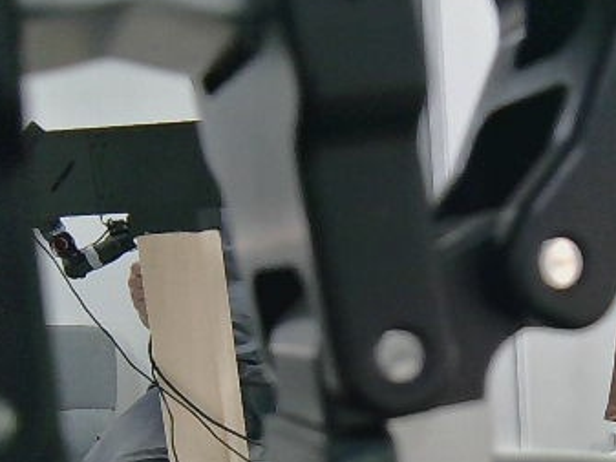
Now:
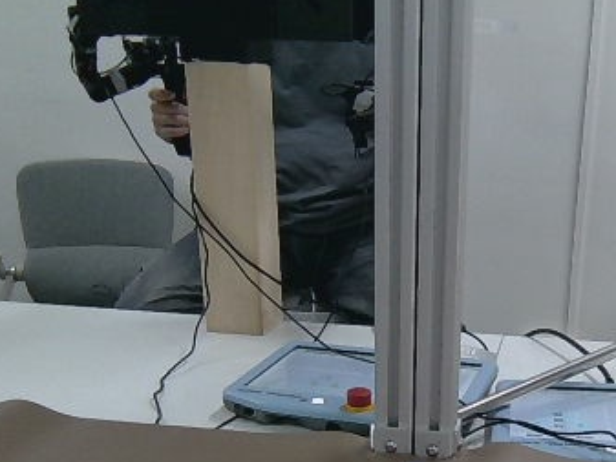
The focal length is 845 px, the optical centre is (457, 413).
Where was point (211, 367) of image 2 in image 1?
out of view
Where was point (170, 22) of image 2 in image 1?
[120, 199]
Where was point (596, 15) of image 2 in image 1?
hidden
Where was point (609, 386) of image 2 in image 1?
out of view
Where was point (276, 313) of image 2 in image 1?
out of view
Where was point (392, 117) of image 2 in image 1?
hidden
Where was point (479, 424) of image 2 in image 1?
out of view
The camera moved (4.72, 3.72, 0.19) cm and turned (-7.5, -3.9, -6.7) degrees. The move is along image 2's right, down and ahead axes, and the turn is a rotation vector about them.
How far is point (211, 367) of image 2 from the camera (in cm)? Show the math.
In image 1: out of view, so can't triangulate
Depth by eye ≈ 116.6 cm
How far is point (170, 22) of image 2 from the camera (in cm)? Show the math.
In image 1: (120, 199)
Lens distortion: small
With the camera's turn undone = (120, 199) rotated by (7.5, 3.9, 6.7) degrees = (205, 47)
Parallax in x = 205 - 170 = 35 px
Pixels from centre = 205 - 457 = -252 px
Depth = (focal length · move right - pixels from centre · move ahead) / parallax = (845 · 4.72 - (-252) · 0.19) / 35 = (3988.4 - (-47.88)) / 35 = 4036.28 / 35 = 115.3 cm
